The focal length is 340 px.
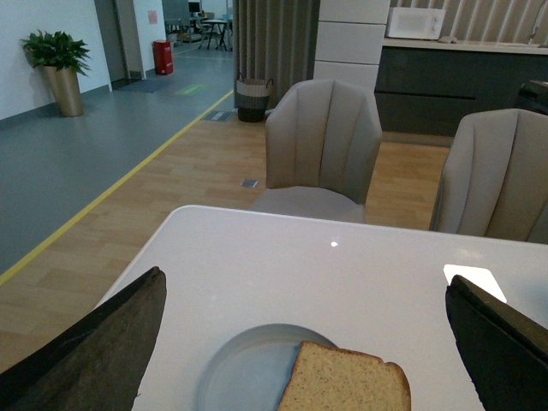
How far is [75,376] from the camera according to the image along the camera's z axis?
0.06 meters

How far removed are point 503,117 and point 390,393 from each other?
952 millimetres

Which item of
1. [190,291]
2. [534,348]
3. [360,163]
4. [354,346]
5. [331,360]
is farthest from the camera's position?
[360,163]

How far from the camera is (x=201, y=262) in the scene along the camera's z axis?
665mm

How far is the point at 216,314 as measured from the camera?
54.7 centimetres

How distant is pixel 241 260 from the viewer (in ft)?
2.21

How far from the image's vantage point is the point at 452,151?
3.359ft

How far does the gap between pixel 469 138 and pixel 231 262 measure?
81.1cm

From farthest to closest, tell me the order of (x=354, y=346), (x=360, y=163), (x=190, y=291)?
(x=360, y=163), (x=190, y=291), (x=354, y=346)

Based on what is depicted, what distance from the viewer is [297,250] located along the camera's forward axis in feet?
2.31

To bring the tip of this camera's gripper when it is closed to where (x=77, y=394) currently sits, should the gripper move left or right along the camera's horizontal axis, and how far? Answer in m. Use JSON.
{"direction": "left", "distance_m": 0.045}

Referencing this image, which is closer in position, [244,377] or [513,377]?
[513,377]

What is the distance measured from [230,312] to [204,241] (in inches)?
8.49

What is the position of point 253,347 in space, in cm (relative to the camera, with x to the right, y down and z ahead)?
(-2.7, 19.2, 47.7)

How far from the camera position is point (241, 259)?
26.58 inches

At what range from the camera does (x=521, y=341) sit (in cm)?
7.3

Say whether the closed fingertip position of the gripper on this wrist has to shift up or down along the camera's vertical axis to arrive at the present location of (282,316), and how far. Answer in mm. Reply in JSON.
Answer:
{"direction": "down", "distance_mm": 148}

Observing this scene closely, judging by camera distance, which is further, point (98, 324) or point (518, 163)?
point (518, 163)

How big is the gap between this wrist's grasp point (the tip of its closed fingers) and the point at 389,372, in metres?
0.36

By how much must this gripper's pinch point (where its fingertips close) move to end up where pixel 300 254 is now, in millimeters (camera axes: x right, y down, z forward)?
(47, 68, 590)

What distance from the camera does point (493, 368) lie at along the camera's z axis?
0.08 m

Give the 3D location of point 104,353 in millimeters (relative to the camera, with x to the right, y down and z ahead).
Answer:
(-35, 29, 69)

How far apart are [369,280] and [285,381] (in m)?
0.27

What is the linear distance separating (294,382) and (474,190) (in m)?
0.91

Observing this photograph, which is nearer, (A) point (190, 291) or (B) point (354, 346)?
(B) point (354, 346)

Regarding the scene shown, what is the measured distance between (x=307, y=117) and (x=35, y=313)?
1.38 meters

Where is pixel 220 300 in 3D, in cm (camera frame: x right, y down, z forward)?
(-8.9, 15.1, 57.7)
